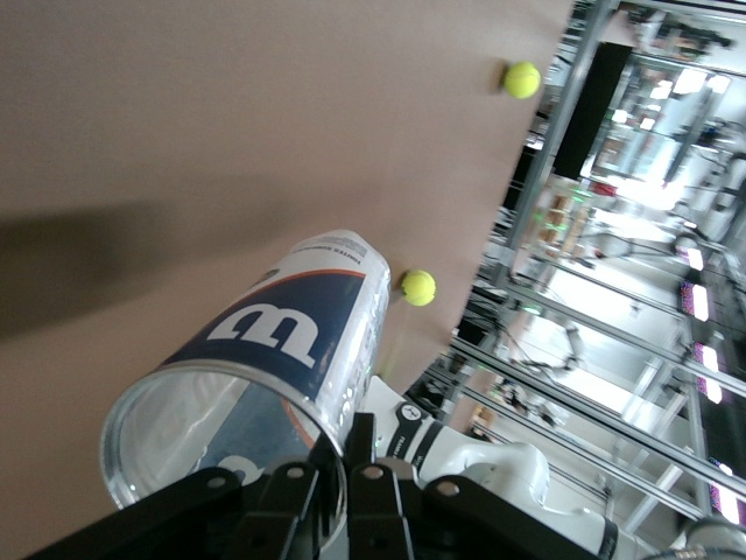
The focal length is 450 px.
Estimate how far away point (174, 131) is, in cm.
32.0
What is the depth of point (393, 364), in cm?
106.5
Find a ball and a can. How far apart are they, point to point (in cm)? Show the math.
Ball: pixel (417, 285), depth ≈ 84.6 cm
Can: pixel (273, 376), depth ≈ 12.8 cm
Offset across the image ≈ 10.9 cm
Depth offset = 84.6 - 12.8 = 71.8 cm
Distance = √(offset across the image² + depth offset²) = √(10.9² + 71.8²) = 72.6 cm
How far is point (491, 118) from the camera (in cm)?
92.6
